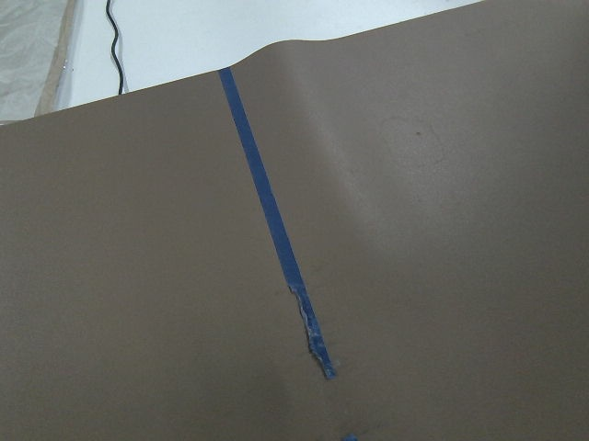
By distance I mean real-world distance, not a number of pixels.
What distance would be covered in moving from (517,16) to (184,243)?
1.117 feet

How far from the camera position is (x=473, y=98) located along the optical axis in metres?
0.33

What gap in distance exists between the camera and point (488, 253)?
27.0 centimetres

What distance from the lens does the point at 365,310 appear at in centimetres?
25.7

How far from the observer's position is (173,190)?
0.998 feet

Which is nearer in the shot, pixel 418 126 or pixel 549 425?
pixel 549 425

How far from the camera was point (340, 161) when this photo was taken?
308 millimetres

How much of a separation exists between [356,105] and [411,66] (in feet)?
0.20

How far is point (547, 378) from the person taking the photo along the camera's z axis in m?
0.23

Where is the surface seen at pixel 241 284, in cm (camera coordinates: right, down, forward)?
(-3.4, 3.9, 26.9)

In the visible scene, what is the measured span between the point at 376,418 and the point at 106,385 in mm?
154

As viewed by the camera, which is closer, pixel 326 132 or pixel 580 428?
pixel 580 428

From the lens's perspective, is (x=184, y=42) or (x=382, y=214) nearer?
(x=382, y=214)

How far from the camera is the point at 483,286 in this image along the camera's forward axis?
0.26 meters

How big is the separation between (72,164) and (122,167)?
40mm

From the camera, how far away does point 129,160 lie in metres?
0.32

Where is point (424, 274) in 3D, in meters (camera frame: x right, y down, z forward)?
(0.081, 0.032, 0.266)

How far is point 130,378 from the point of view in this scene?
24.7 cm

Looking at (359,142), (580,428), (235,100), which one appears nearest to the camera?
(580,428)

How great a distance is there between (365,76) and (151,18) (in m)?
0.35

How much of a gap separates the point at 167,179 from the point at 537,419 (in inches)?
10.69

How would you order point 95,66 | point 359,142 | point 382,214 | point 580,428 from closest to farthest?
point 580,428 < point 382,214 < point 359,142 < point 95,66

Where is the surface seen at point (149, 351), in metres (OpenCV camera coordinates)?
(-0.086, 0.076, 0.253)
